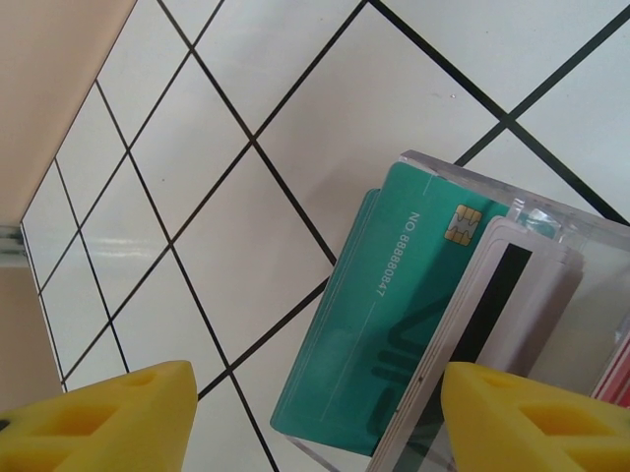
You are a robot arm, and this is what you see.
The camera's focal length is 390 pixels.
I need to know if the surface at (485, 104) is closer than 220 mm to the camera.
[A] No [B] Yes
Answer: [B] Yes
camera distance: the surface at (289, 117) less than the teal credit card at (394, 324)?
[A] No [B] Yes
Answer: [A] No
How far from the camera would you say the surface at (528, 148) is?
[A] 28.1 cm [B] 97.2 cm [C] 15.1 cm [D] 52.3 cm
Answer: [C] 15.1 cm
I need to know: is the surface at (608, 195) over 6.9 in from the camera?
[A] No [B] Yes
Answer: [A] No
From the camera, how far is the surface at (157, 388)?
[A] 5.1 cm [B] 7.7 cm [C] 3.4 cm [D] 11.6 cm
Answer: [B] 7.7 cm
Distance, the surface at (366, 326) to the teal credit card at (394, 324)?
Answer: 0.8 cm
